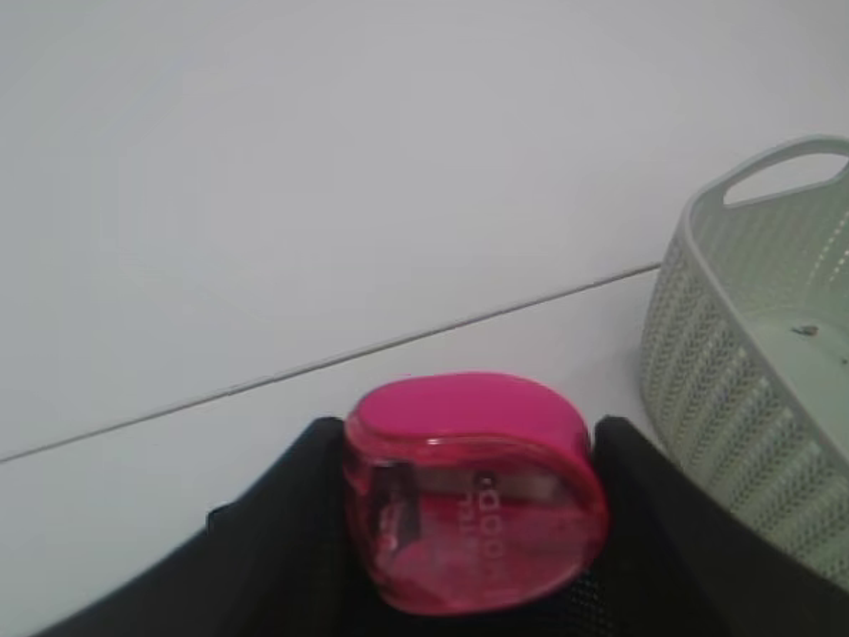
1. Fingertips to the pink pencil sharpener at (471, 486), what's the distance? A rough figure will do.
approximately 2 cm
